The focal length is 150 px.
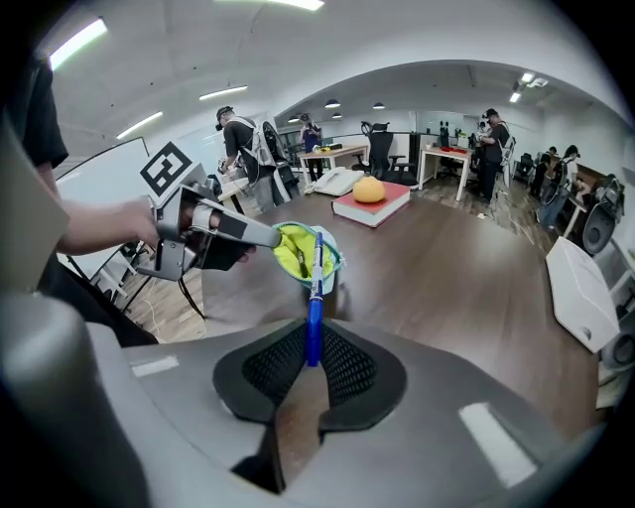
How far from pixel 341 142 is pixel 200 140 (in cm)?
405.0

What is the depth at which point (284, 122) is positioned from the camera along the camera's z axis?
4.332 meters

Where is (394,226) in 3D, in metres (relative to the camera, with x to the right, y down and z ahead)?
(0.230, -0.063, 0.406)

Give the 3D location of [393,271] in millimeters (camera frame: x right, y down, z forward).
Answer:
(162, 48, 290)

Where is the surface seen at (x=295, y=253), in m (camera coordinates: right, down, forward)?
(-0.030, 0.008, 0.217)

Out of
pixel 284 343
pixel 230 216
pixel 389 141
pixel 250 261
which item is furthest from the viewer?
pixel 389 141

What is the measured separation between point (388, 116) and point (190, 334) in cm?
640.3

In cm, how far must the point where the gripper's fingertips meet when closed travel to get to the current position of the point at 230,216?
13.4

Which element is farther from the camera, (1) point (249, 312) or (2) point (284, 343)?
(1) point (249, 312)

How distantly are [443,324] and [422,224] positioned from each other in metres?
0.307

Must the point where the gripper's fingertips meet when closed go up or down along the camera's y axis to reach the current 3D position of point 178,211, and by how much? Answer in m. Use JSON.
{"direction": "up", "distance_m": 0.092}

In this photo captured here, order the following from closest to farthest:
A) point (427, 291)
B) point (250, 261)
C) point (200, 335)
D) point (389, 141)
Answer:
1. point (427, 291)
2. point (250, 261)
3. point (200, 335)
4. point (389, 141)

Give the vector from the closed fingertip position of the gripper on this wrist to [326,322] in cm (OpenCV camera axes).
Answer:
(1.5, 0.0, -0.6)

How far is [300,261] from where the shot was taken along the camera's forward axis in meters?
0.215

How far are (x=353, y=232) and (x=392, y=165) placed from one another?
2120mm

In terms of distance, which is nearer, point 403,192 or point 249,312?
point 249,312

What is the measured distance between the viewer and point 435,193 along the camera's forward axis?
215.9 centimetres

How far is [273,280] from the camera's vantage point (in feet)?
1.090

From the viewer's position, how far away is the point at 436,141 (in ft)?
6.995

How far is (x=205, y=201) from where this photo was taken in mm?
142

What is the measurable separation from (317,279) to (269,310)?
0.615ft

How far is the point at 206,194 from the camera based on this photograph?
0.157 meters

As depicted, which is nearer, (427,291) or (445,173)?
(427,291)

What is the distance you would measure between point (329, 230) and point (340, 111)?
5.949 m

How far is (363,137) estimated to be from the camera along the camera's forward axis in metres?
2.417

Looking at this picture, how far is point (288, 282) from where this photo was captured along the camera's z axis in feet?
1.049

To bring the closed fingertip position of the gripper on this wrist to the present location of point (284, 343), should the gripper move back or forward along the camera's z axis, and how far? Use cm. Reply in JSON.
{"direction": "back", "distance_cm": 2.7}
